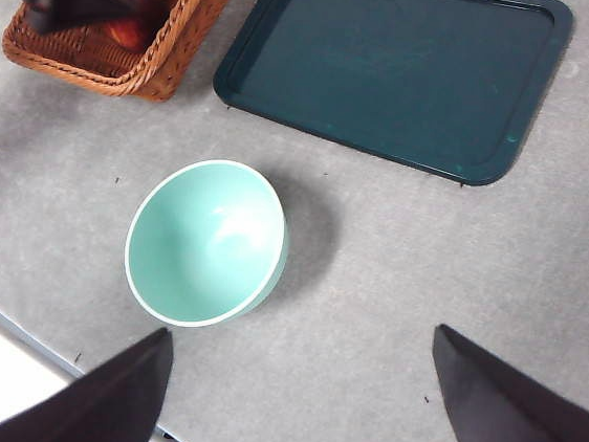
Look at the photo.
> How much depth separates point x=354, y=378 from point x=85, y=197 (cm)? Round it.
13 cm
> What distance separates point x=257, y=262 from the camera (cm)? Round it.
37 cm
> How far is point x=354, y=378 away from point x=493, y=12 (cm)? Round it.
30 cm
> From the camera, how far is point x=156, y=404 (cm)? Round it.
11 cm
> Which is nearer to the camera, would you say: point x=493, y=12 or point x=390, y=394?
Point x=390, y=394
